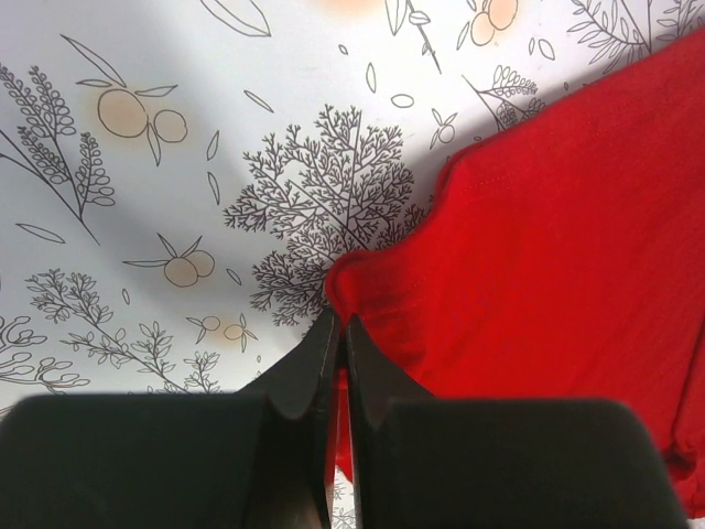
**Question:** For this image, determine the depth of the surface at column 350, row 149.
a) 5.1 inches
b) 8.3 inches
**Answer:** a

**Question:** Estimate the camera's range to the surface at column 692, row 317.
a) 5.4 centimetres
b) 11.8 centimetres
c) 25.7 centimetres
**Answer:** c

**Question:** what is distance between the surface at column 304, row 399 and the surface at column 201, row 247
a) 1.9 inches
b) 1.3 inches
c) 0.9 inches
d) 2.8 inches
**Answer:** d

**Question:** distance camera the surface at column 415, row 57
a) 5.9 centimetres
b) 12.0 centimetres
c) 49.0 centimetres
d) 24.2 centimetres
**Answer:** b

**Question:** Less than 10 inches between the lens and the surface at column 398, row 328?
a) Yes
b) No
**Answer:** a

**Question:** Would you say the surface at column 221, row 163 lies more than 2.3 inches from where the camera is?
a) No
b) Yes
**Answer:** b

